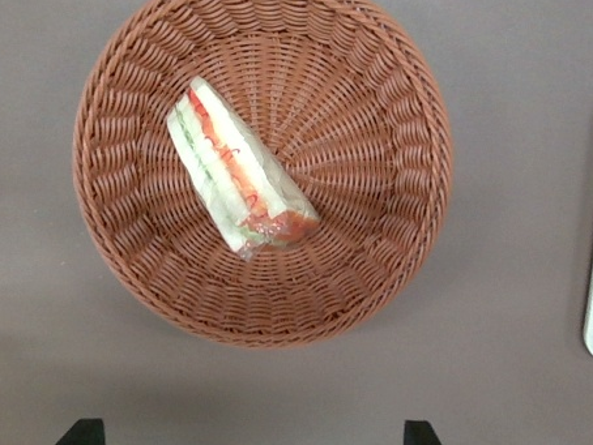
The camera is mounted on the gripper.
<question>is the spot at pixel 15,192 behind the whole basket located at 261,154 depth-wise
1. Yes
2. No</question>
<answer>1</answer>
<question>Which is farther out, the sandwich located at 238,167 or the spot at pixel 354,291?
1. the spot at pixel 354,291
2. the sandwich located at 238,167</question>
<answer>1</answer>
<question>Find the distance between the spot at pixel 199,392 and the camera.
1. 91.5 cm
2. 49.9 cm</question>
<answer>2</answer>
